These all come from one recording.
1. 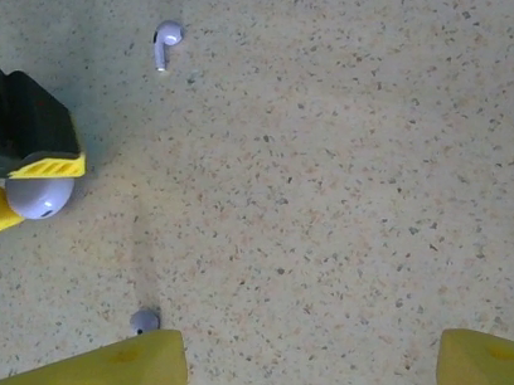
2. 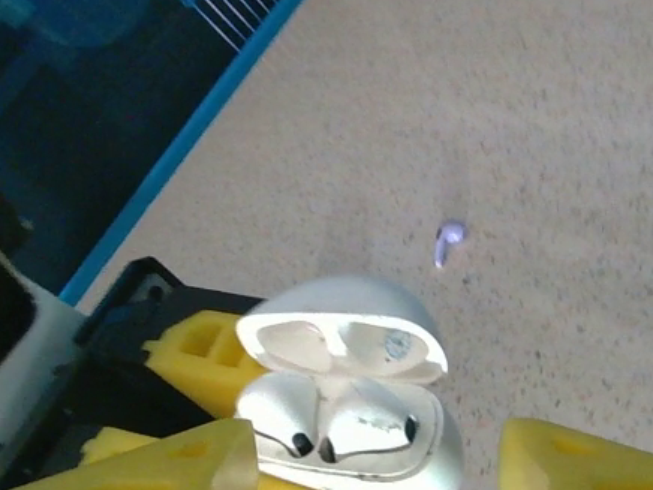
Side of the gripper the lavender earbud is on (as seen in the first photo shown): left
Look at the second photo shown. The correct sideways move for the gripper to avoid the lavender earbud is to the left.
